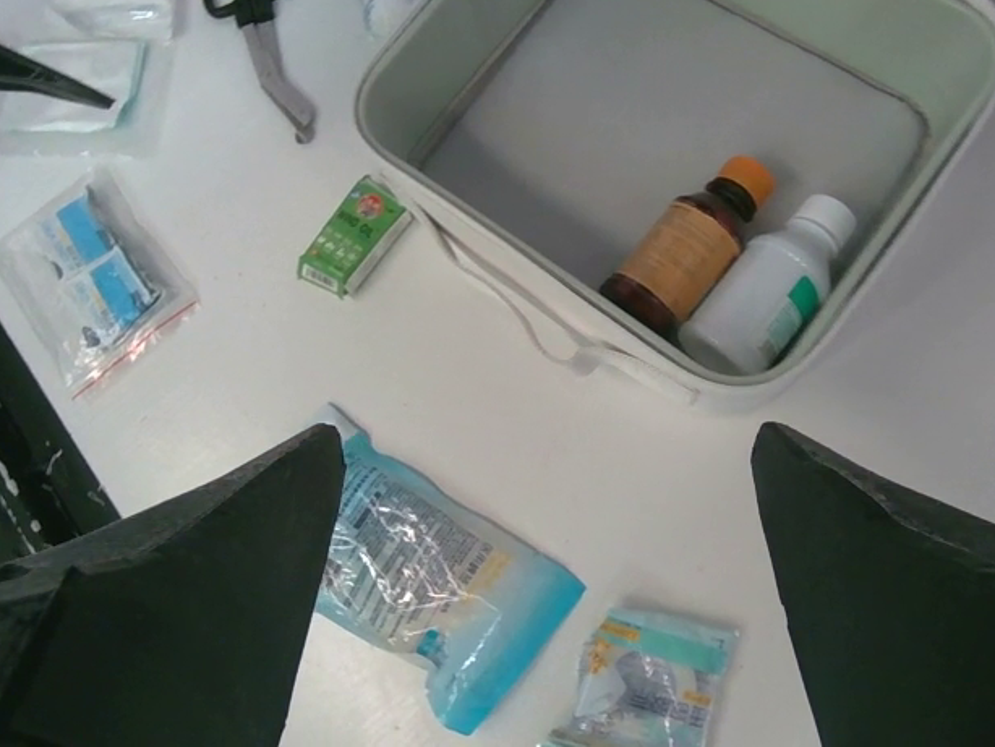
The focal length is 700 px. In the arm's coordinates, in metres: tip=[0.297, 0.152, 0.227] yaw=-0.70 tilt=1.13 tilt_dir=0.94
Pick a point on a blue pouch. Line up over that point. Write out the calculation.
Blue pouch: at (441, 589)
Going straight down, the gripper lands at: (608, 488)
Error right in the image ≈ -0.083 m
Error up in the image ≈ -0.049 m
Image right, in the arm's axes = (cos(yaw), sin(yaw)) = (cos(-0.70), sin(-0.70)) = (0.765, -0.644)
Image up, in the arm's axes = (-sin(yaw), cos(yaw)) = (0.644, 0.765)
Move = error right × image right + error up × image up = -0.083 × (0.765, -0.644) + (-0.049) × (0.644, 0.765) = (-0.095, 0.016) m
New position = tip + move = (0.297, 0.152) + (-0.095, 0.016) = (0.202, 0.168) m
Distance to move = √((-0.095)² + 0.016²) = 0.096 m
Lined up already (within 0.02 m)? 0.096 ≥ 0.02, so no
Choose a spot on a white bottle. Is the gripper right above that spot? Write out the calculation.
White bottle: at (757, 310)
Going straight down, the gripper lands at: (608, 488)
Error right in the image ≈ 0.074 m
Error up in the image ≈ 0.078 m
Image right, in the arm's axes = (cos(yaw), sin(yaw)) = (cos(-0.70), sin(-0.70)) = (0.765, -0.644)
Image up, in the arm's axes = (-sin(yaw), cos(yaw)) = (0.644, 0.765)
Move = error right × image right + error up × image up = 0.074 × (0.765, -0.644) + 0.078 × (0.644, 0.765) = (0.107, 0.012) m
New position = tip + move = (0.297, 0.152) + (0.107, 0.012) = (0.404, 0.164) m
Distance to move = √(0.107² + 0.012²) = 0.108 m
Lined up (within 0.02 m)? 0.108 ≥ 0.02, so no
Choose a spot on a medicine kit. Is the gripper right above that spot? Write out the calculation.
Medicine kit: at (571, 86)
Going straight down, the gripper lands at: (608, 488)
Error right in the image ≈ -0.016 m
Error up in the image ≈ 0.235 m
Image right, in the arm's axes = (cos(yaw), sin(yaw)) = (cos(-0.70), sin(-0.70)) = (0.765, -0.644)
Image up, in the arm's axes = (-sin(yaw), cos(yaw)) = (0.644, 0.765)
Move = error right × image right + error up × image up = -0.016 × (0.765, -0.644) + 0.235 × (0.644, 0.765) = (0.139, 0.190) m
New position = tip + move = (0.297, 0.152) + (0.139, 0.190) = (0.436, 0.342) m
Distance to move = √(0.139² + 0.190²) = 0.235 m
Lined up (within 0.02 m)? 0.235 ≥ 0.02, so no
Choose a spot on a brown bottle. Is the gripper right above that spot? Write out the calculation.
Brown bottle: at (689, 248)
Going straight down, the gripper lands at: (608, 488)
Error right in the image ≈ 0.044 m
Error up in the image ≈ 0.110 m
Image right, in the arm's axes = (cos(yaw), sin(yaw)) = (cos(-0.70), sin(-0.70)) = (0.765, -0.644)
Image up, in the arm's axes = (-sin(yaw), cos(yaw)) = (0.644, 0.765)
Move = error right × image right + error up × image up = 0.044 × (0.765, -0.644) + 0.110 × (0.644, 0.765) = (0.104, 0.056) m
New position = tip + move = (0.297, 0.152) + (0.104, 0.056) = (0.401, 0.208) m
Distance to move = √(0.104² + 0.056²) = 0.118 m
Lined up (within 0.02 m)? 0.118 ≥ 0.02, so no
